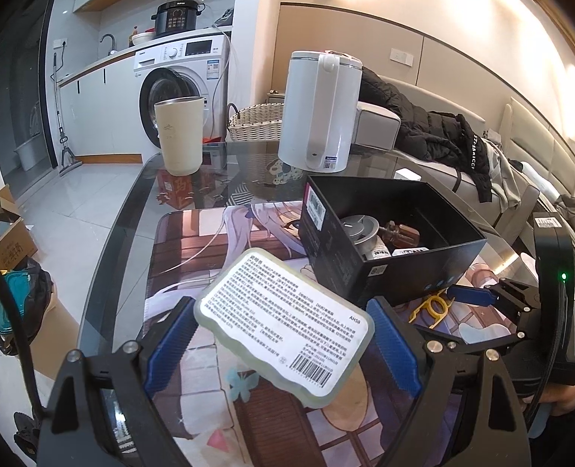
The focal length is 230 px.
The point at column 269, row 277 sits 111 millimetres from the camera.
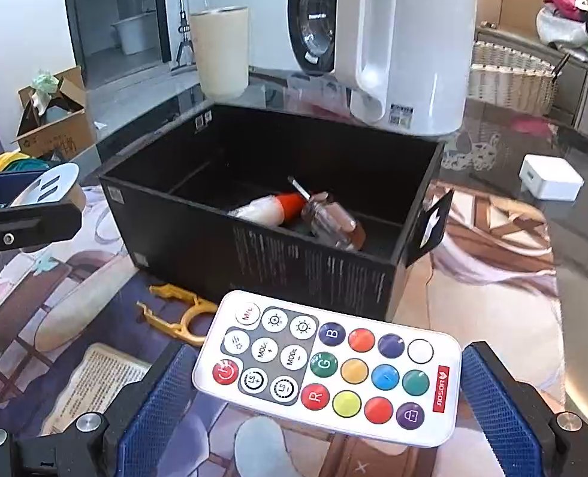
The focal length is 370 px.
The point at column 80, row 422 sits 68 millimetres from the camera.
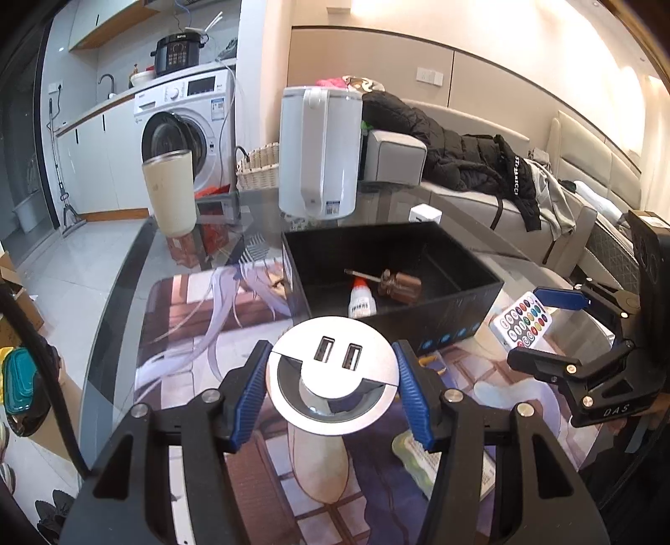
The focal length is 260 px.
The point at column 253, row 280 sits 286 millimetres from the camera.
